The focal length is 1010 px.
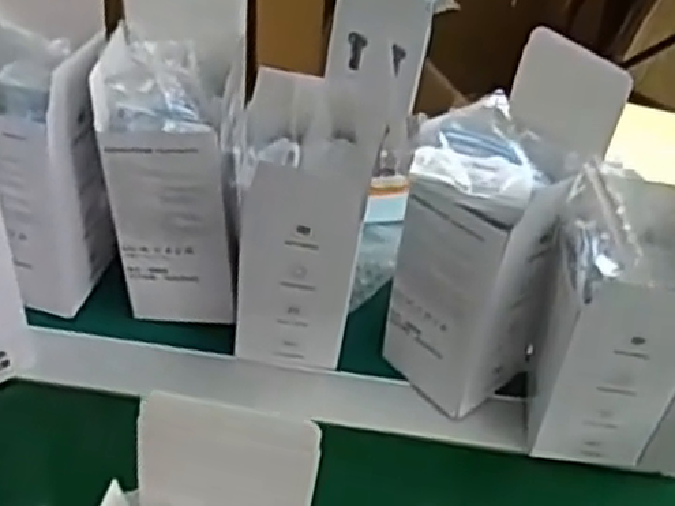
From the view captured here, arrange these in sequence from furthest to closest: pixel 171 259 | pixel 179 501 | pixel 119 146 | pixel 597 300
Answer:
1. pixel 171 259
2. pixel 119 146
3. pixel 597 300
4. pixel 179 501

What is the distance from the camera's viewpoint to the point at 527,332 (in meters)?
0.68

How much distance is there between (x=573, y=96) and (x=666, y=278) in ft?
0.38

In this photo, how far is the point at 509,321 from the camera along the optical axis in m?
0.64

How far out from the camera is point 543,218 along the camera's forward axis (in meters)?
0.58

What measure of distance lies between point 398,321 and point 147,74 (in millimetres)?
226

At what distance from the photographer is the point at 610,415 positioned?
0.61 m

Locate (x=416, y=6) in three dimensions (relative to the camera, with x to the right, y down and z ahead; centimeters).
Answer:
(5.7, -17.8, 72.6)

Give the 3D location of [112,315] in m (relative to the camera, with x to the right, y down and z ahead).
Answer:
(-0.157, 0.044, 0.706)

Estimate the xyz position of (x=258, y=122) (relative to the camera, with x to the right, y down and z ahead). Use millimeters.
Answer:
(-48, -79, 610)

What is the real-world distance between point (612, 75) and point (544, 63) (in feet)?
0.13

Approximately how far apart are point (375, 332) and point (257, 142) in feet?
0.55

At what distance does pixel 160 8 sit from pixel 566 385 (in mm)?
334

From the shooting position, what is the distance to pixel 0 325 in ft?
2.03

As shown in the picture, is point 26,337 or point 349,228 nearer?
point 349,228

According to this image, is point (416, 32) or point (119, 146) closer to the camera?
point (119, 146)

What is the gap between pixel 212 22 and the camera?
620 millimetres

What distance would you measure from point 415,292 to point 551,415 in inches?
4.51

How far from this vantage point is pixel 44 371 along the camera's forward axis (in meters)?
0.67

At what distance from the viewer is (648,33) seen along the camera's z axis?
123.8 cm

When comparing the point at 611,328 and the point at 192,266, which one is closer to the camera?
the point at 611,328

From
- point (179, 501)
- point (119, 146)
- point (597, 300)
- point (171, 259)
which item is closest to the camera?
point (179, 501)

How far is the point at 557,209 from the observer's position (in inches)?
22.95
